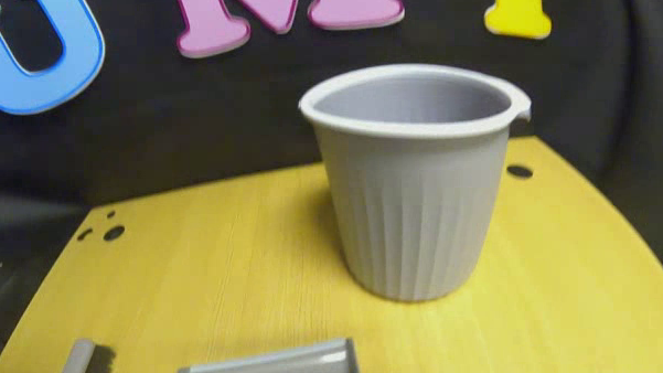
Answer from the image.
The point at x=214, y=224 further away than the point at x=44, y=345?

yes

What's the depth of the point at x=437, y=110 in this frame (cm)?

around 46.4 centimeters

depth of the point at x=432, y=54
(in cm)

around 59.7 centimeters

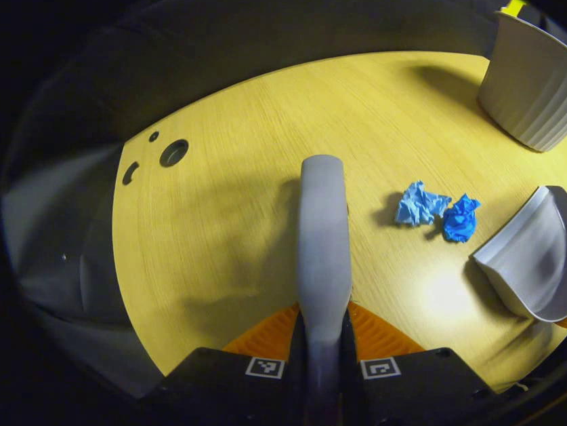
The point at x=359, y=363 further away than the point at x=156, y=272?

no

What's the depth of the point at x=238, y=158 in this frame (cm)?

around 25.8 centimeters

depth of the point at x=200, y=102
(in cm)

around 34.1 centimeters

